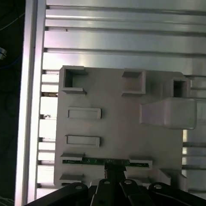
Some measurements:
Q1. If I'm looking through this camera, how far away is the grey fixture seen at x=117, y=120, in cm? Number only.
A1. 28.9

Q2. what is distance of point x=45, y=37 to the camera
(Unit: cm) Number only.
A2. 30.6

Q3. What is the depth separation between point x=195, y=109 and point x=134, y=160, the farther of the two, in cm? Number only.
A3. 11.0

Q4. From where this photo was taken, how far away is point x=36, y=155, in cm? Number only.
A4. 29.4

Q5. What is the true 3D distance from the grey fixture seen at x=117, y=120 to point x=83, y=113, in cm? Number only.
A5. 6.0

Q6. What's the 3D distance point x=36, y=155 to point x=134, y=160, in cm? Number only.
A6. 16.9

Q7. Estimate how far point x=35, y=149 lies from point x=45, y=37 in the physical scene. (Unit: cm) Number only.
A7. 20.0

